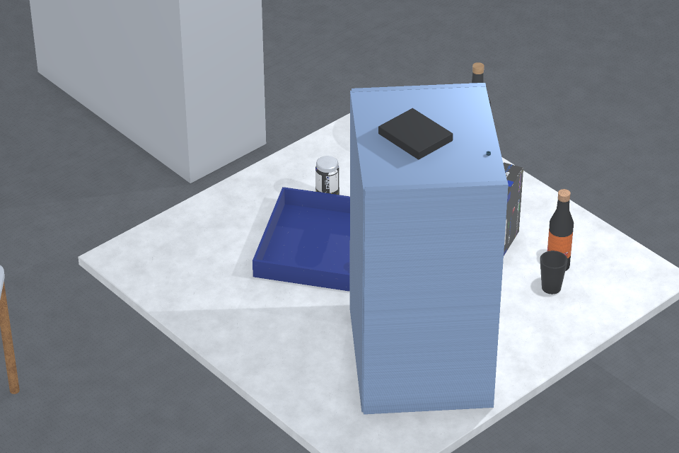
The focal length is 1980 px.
Q: camera to the spot at (319, 216) distance pls
A) 2.43 m
B) 10.95 m
C) 5.16 m
A: C)
Q: The spot at (284, 9) and the box at pixel (415, 134): which of them is farther from the lens?
A) the spot at (284, 9)
B) the box at pixel (415, 134)
A: A)
Q: What's the distance to the bottle at pixel (561, 226) from the camera position?
A) 2.34 m
B) 4.89 m
A: B)
Q: In this picture, how far from the camera is the bin at pixel (307, 241)?
A) 2.44 m
B) 10.57 m
C) 5.08 m
A: C)
Q: How far are the jar at pixel (327, 175) and the bin at pixel (307, 241) from each other?
A) 0.18 m
B) 0.26 m
A: A)
